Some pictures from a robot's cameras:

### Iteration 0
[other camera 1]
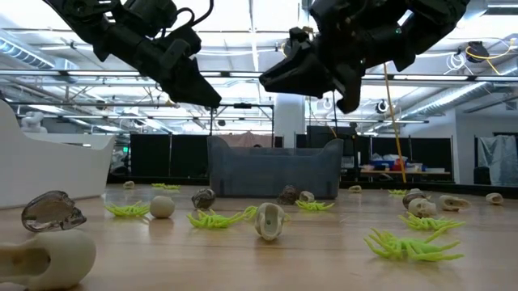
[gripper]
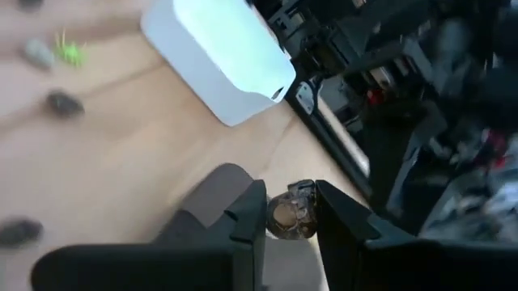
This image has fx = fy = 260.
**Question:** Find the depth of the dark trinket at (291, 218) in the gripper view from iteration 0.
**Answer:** About 3.7 inches

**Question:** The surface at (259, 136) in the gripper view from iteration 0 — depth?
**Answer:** About 16.4 inches


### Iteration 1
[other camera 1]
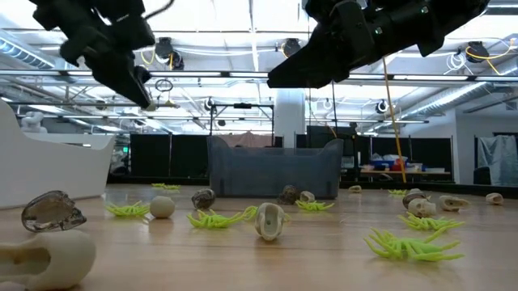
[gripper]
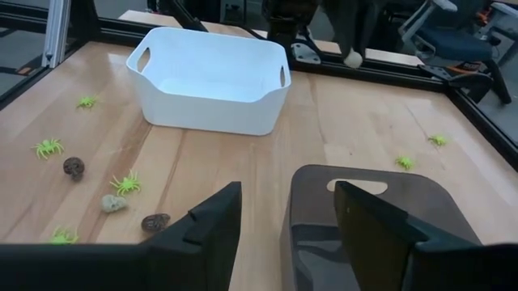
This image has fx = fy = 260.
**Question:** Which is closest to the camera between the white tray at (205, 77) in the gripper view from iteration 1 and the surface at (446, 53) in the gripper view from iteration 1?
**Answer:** The white tray at (205, 77) in the gripper view from iteration 1

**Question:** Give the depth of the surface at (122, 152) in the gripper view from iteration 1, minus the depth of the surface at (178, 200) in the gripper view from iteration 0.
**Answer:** 2.0 inches

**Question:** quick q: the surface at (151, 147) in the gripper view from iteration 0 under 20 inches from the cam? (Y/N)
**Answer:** Y

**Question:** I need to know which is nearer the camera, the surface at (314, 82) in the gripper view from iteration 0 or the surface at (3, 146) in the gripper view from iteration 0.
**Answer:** The surface at (3, 146) in the gripper view from iteration 0

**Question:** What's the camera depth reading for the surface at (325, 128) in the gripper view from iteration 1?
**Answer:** About 15.8 inches

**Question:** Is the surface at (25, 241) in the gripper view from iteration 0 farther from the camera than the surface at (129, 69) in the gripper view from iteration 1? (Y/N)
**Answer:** N

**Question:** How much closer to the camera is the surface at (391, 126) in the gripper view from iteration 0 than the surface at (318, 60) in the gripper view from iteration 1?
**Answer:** 12.6 inches

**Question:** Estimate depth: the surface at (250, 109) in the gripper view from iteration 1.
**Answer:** About 12.9 inches

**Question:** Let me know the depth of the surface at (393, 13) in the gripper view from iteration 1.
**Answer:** About 93.7 inches

